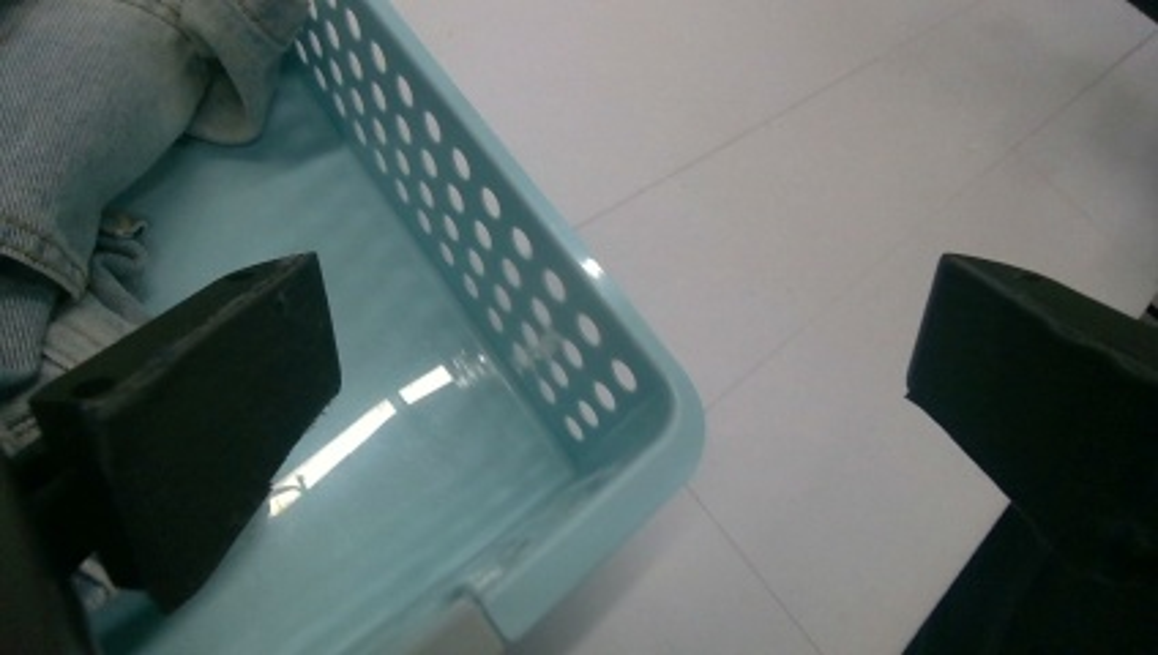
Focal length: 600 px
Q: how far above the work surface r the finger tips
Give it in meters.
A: The tips are 0.113 m up.
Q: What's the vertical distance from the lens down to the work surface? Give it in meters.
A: The camera is at 0.205 m.
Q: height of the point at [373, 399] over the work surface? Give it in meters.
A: Its height is 0.000 m.
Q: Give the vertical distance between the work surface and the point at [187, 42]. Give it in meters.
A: Its height is 0.037 m.
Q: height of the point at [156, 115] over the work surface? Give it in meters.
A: It's 0.039 m up.
